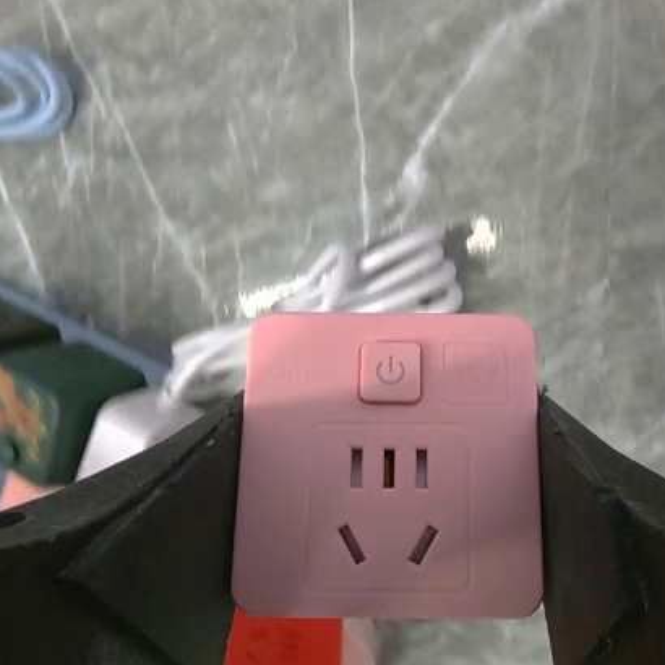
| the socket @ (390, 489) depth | 5 inches |
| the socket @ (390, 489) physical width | 2 inches |
